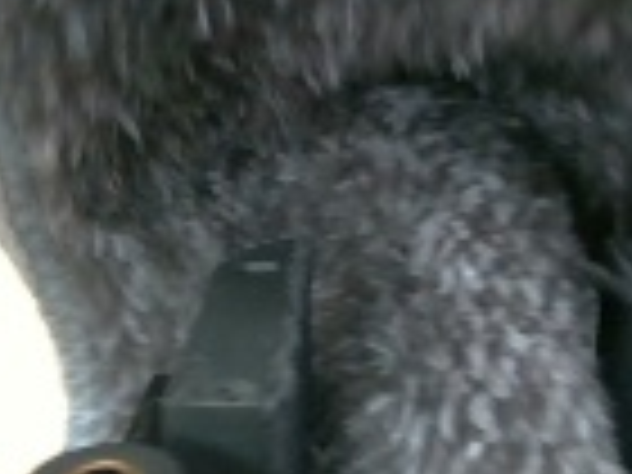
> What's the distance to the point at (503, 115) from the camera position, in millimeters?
95 mm
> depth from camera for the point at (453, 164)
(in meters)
0.09 m
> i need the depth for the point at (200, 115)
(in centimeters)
10 cm
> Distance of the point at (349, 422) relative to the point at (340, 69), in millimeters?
34 mm
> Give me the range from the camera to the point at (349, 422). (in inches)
3 in
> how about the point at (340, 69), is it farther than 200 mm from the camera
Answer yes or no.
no
